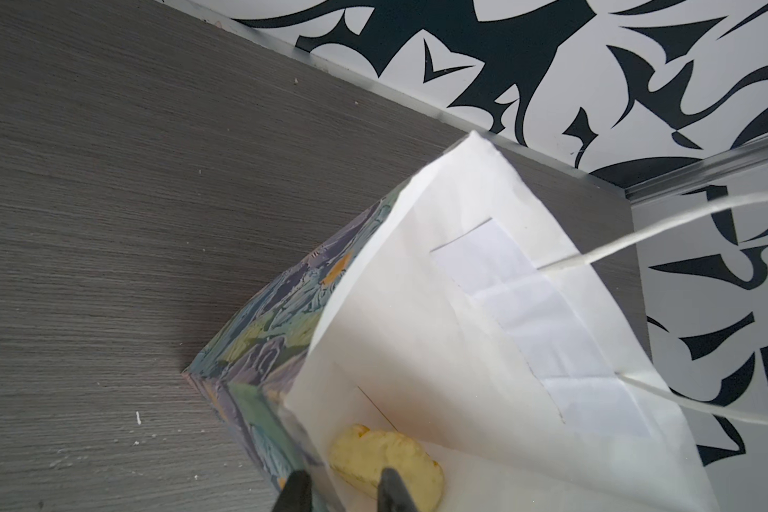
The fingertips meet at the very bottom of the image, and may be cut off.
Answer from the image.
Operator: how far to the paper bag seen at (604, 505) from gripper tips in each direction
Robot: Right 14.7 cm / down 9.3 cm / forward 6.0 cm.
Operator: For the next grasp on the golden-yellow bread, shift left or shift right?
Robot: Right.
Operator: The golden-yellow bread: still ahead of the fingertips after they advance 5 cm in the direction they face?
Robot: Yes.
